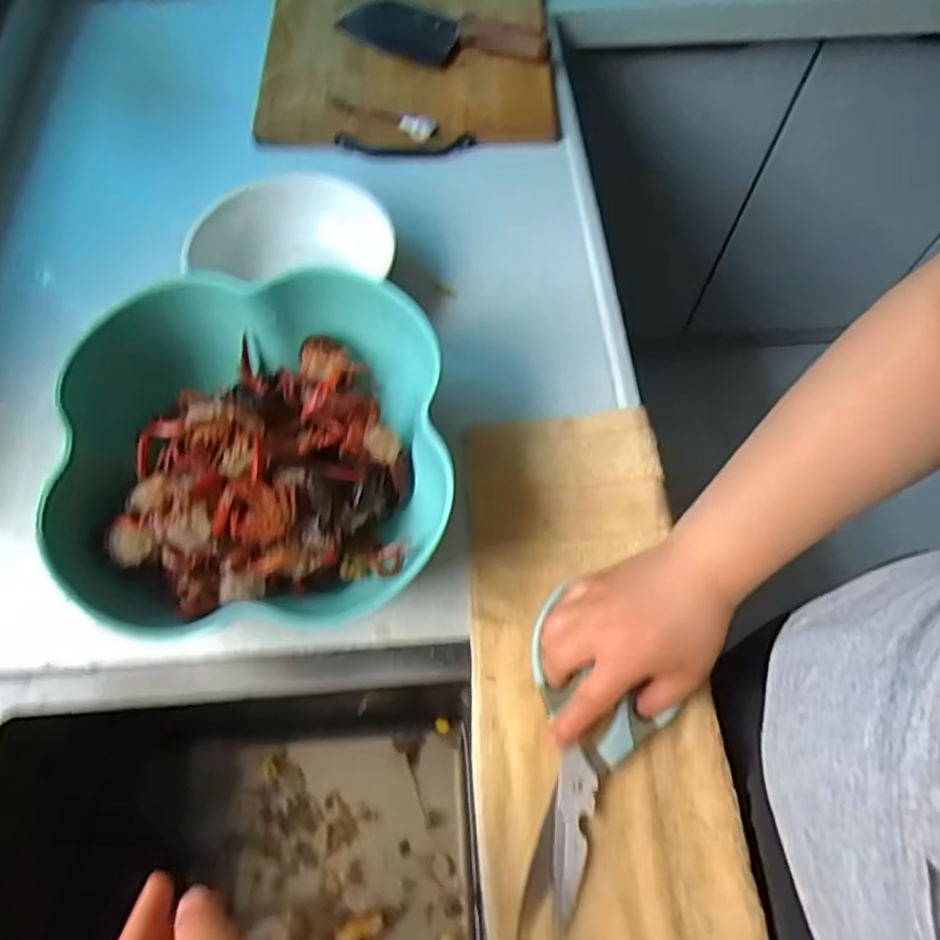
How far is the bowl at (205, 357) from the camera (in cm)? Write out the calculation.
Edges: (42, 495), (455, 495)
True span ≈ 27.7 cm
Apparent span = 455 - 42 = 413 px
Focal length ≈ 640 px
Depth = focal length · true span / apparent span = 640 · 27.7 / 413 = 42.9 cm
